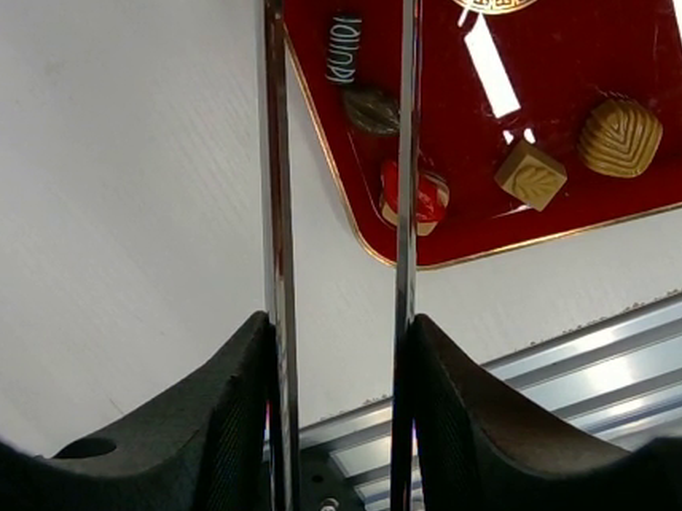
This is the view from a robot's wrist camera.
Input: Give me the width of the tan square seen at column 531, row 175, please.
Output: 2.4 cm.
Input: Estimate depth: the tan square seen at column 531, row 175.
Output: 25.5 cm.
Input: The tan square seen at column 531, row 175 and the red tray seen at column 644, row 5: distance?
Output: 7.5 cm.
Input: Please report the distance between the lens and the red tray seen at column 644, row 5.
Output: 23.5 cm.
